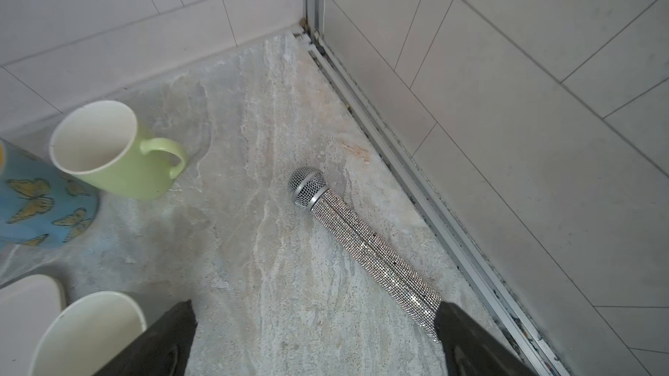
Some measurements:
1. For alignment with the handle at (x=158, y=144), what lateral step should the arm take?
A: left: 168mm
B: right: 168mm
A
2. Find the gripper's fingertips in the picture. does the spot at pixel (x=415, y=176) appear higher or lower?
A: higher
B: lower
A
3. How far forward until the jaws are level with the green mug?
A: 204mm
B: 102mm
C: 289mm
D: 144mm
A
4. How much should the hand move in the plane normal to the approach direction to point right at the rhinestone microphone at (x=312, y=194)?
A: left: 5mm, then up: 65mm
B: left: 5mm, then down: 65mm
B
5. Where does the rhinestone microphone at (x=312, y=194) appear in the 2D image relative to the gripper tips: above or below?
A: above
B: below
A
